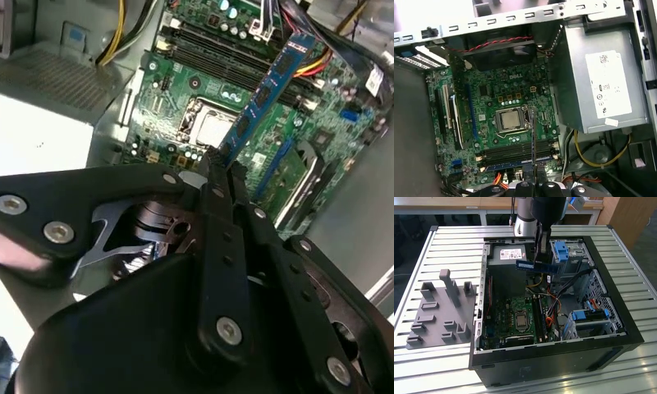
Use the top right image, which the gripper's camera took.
What's the camera depth reading for the processor socket @ (x=510, y=119)? Answer: 34.2 centimeters
Estimate depth: the spot at (x=645, y=129). Answer: 22.6 centimeters
What is the distance between the camera and the spot at (x=642, y=182)? Answer: 25.7 centimeters
In the actual world, the spot at (x=645, y=129) is how far from the processor socket @ (x=510, y=119)? Answer: 21.9 centimeters
